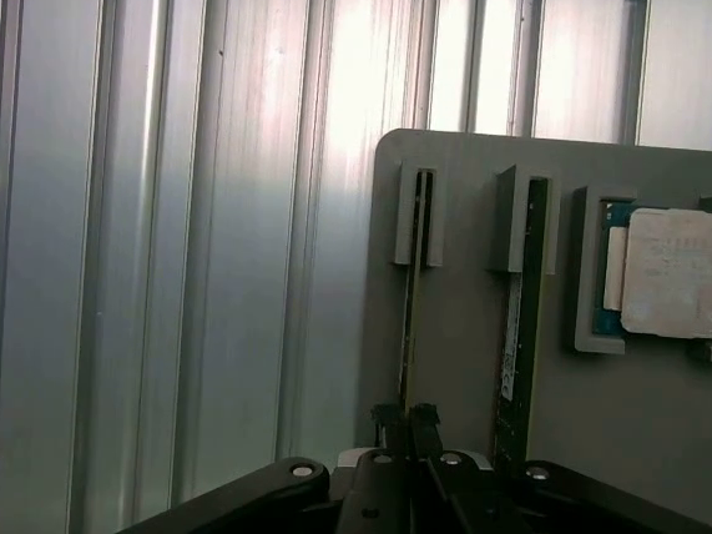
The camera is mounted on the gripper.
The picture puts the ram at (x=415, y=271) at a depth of 6.8 inches.
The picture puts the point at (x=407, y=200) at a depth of 6.6 inches.
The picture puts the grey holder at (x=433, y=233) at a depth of 6.5 inches.
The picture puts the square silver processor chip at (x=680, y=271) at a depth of 6.5 inches.
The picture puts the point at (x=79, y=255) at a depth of 7.5 inches.
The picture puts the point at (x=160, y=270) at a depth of 7.5 inches.
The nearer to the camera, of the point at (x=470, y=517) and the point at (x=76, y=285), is the point at (x=470, y=517).
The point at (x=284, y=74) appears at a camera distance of 7.4 inches.
